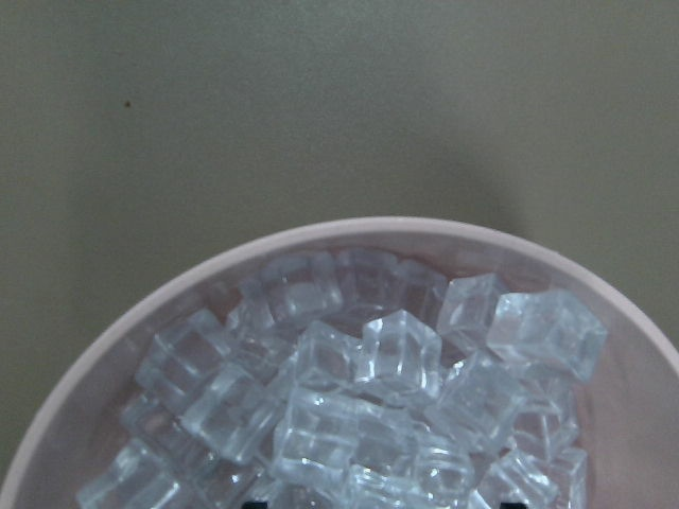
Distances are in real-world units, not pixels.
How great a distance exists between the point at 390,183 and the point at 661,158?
0.421ft

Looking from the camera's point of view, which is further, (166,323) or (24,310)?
(24,310)

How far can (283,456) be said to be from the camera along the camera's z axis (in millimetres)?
161

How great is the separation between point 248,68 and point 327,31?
0.121ft

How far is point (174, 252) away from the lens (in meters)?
0.213

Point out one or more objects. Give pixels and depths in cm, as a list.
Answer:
- ice (399, 355): 16.4 cm

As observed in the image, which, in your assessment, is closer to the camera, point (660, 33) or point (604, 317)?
point (604, 317)

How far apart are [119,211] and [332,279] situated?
0.107 meters

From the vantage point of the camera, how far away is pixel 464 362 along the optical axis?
16.5cm

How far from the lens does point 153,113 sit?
205 mm

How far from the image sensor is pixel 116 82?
7.96 inches

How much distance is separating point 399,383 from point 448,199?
3.63 inches

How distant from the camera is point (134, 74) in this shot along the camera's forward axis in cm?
20.3

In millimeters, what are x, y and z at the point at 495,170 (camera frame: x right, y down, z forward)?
(70, -37, 221)

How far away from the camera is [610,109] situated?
22.3 cm

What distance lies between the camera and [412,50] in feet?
0.695

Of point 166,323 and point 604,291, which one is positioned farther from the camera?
point 166,323

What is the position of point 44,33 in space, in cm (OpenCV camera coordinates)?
(-12.0, -8.9, 19.8)
